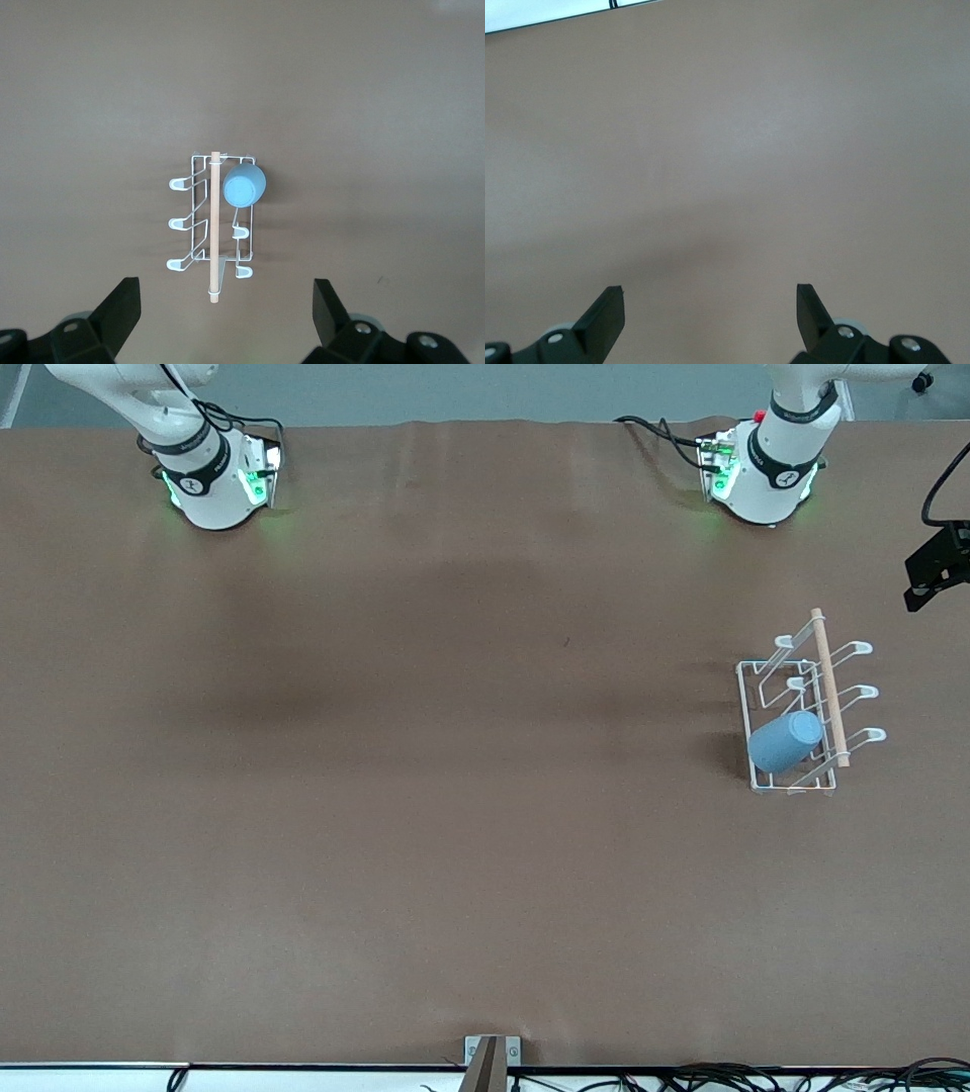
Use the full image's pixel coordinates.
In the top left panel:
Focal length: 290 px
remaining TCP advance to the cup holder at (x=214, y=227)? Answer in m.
roughly 0.304 metres
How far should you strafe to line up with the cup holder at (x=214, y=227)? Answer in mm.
38 millimetres to the left
